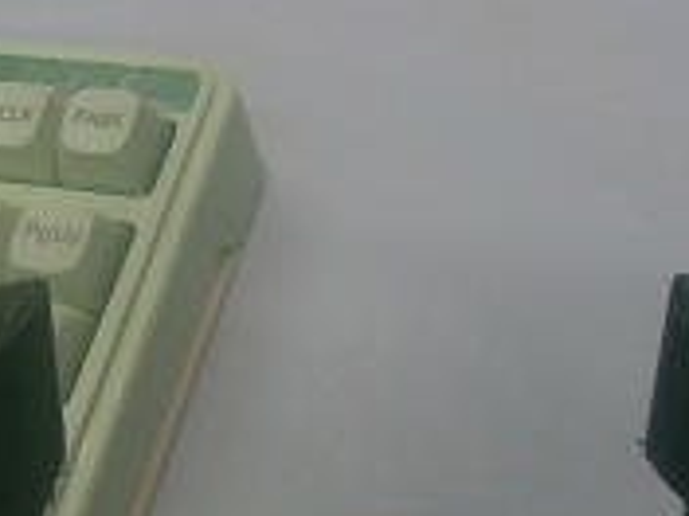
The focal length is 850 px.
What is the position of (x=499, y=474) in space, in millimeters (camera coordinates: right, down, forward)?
(28, 40, 154)

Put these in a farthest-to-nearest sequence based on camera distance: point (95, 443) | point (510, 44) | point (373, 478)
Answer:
point (510, 44) → point (373, 478) → point (95, 443)

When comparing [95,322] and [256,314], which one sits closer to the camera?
[95,322]

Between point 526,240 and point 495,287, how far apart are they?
0.047ft

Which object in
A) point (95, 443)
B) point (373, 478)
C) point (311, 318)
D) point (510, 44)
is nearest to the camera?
point (95, 443)

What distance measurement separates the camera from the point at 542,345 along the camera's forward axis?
17.1 centimetres

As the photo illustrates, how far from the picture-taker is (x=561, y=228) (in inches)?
7.41

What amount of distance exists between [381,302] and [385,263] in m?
0.010

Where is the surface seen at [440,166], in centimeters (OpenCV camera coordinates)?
(2.2, -2.1, 20.2)

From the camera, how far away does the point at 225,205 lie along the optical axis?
0.177 meters

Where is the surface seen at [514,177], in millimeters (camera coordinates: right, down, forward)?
(38, -18, 198)

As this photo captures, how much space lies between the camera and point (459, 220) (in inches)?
7.55

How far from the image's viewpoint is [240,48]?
232 millimetres

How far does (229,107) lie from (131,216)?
34 mm

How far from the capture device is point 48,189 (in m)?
0.160

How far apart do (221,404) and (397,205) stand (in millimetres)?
62

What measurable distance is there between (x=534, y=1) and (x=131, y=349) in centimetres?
15.3

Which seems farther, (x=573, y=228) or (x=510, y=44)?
(x=510, y=44)

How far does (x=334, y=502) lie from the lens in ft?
0.499

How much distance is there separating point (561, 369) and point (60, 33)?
0.545ft

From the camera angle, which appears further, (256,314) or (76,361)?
(256,314)

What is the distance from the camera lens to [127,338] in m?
0.144

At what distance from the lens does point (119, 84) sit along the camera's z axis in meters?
0.179
